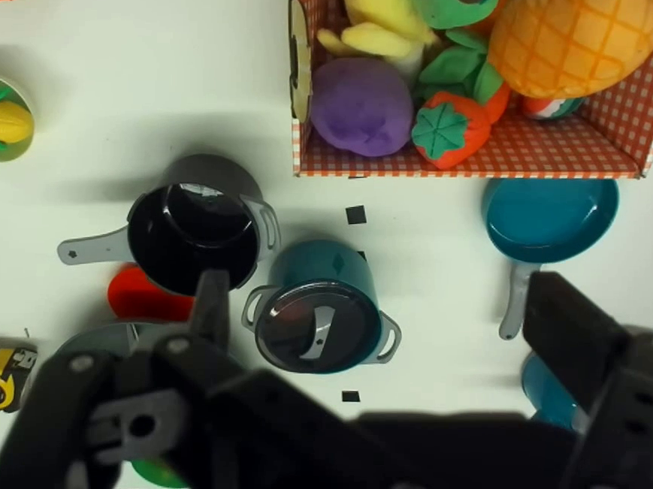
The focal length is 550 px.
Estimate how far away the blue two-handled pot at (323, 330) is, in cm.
51.2
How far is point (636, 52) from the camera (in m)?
0.321
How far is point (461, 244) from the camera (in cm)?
55.5
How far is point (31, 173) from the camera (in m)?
0.548
